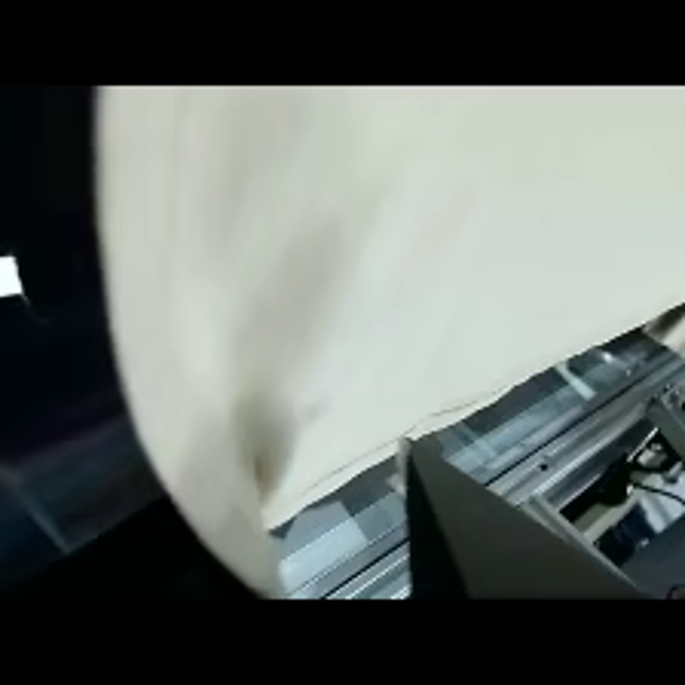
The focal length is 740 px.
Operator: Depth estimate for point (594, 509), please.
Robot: It's 29.5 inches away.
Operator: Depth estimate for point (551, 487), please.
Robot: It's 18.2 inches away.
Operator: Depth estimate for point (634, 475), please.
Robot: It's 28.2 inches away.
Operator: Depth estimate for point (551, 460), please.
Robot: It's 18.3 inches away.
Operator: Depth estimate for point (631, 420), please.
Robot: It's 20.8 inches away.
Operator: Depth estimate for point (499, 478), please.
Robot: It's 17.4 inches away.
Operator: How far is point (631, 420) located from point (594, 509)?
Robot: approx 10.0 inches
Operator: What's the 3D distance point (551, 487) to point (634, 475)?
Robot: The distance is about 11.9 inches.
